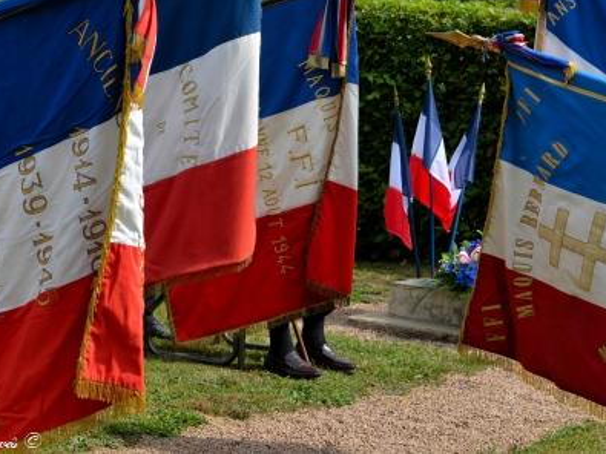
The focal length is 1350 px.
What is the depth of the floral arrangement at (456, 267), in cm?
860.2
